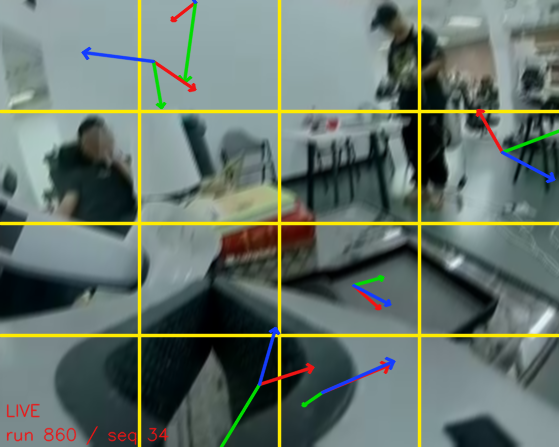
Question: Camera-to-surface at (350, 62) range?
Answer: 277 cm

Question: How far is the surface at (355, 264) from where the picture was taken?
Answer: 49 cm

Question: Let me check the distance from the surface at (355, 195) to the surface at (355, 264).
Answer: 216 cm

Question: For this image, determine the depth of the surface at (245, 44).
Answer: 217 cm

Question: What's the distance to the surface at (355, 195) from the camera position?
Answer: 253 cm

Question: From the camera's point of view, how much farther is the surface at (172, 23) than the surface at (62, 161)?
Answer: 64 cm

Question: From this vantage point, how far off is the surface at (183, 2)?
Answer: 173 cm

